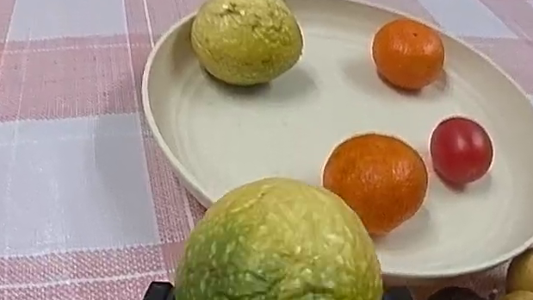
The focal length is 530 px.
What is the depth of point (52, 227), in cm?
18.5
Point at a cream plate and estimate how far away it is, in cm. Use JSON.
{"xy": [223, 126], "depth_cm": 23.7}
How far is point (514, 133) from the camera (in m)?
0.26
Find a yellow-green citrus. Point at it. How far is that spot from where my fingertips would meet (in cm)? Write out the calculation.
Where the fingertips would meet: pixel (277, 296), depth ≈ 13.1 cm
Yellow-green citrus: pixel (248, 34), depth ≈ 23.2 cm
Forward = object depth - fingertip depth = 23.2 - 13.1 = 10.1 cm
Right of the fingertips ≈ -1.3 cm
Down from the fingertips ≈ -9.0 cm
Straight-line distance = √(forward² + right² + down²) = √(10.1² + (-1.3)² + (-9.0)²) = 13.6 cm
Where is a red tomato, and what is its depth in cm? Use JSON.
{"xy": [461, 151], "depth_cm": 22.1}
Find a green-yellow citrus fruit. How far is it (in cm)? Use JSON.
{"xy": [276, 293], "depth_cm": 9.7}
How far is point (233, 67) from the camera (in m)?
0.24
